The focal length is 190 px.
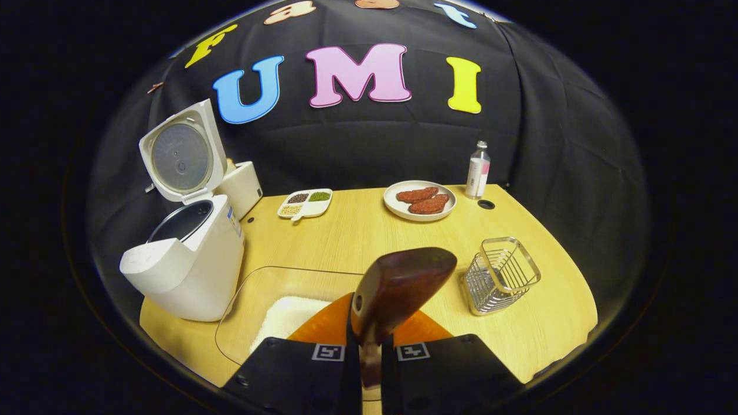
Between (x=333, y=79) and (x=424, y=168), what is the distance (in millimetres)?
510

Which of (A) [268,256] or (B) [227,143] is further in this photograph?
(B) [227,143]

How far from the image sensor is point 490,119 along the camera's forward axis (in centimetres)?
60.3

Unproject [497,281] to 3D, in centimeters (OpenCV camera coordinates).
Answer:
(15.8, 10.1, 17.2)

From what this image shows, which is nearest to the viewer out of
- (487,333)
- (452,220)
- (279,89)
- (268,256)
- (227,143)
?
(487,333)

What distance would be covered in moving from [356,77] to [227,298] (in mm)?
771

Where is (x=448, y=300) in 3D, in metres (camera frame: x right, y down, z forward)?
(0.123, 0.162, 0.239)

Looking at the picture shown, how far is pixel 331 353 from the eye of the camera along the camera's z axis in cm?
5.7

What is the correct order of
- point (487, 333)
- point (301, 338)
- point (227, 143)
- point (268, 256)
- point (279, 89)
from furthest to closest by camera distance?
point (227, 143), point (279, 89), point (268, 256), point (487, 333), point (301, 338)

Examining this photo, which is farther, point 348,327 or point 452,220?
point 452,220

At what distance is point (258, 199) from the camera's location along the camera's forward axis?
605 mm

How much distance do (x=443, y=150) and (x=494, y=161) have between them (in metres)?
0.295

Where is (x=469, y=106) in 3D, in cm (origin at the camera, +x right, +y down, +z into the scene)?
(40.8, -47.0, 57.2)

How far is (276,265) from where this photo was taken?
335mm

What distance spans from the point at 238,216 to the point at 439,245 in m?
0.581

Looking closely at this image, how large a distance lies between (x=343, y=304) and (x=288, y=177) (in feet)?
2.140

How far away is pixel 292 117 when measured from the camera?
1.792ft

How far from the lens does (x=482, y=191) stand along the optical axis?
0.487 meters

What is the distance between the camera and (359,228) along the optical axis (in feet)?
1.419

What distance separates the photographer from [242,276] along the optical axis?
0.304m

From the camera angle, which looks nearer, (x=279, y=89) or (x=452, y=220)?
(x=452, y=220)

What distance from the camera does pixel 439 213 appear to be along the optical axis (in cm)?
44.7

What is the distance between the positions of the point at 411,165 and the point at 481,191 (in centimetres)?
28.9
